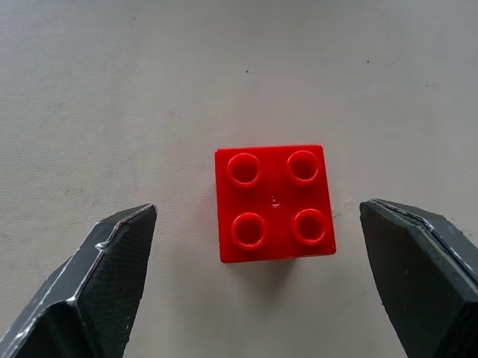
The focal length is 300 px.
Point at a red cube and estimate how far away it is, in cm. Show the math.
Location: (274, 212)
Edge pixels: (217, 206), (329, 198)
Size in the image = sqrt((329 - 217)^2 + (206 - 198)^2) = 112 px
Real size: about 3.6 cm
Distance = focal length * real size / size in the image = 300 * 3.6 / 112 = 9.6 cm
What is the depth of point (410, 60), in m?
0.149
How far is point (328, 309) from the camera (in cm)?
10.8
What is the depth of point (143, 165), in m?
0.123
